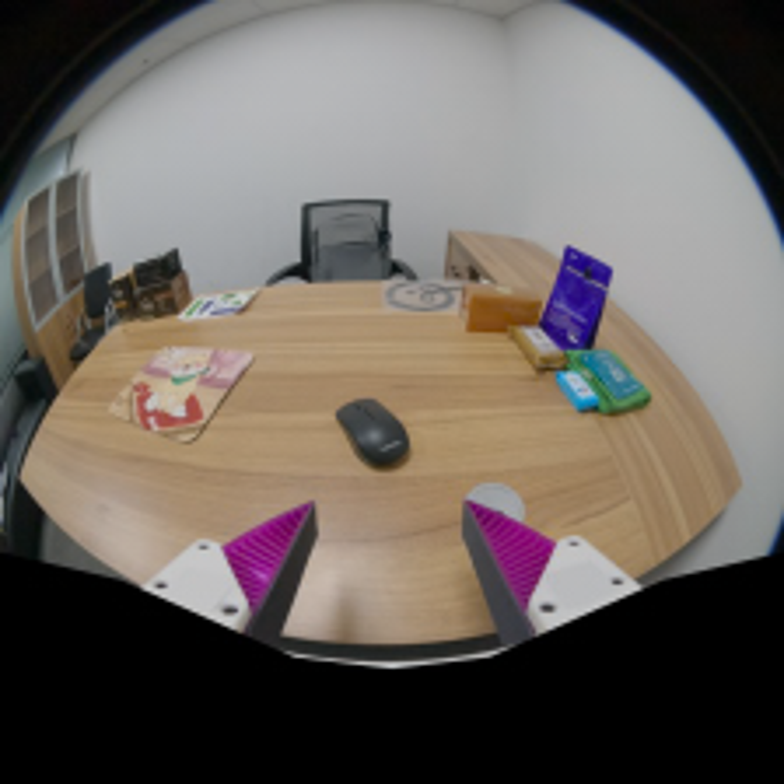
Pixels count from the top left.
Tell me how wide the small dark computer mouse is. Report lengths in mm. A rough figure will do.
Answer: About 52 mm, judging by the image.
What depth would a depth sensor at the camera report for the small dark computer mouse (mm)? A rough figure will do.
Answer: Its depth is about 336 mm.
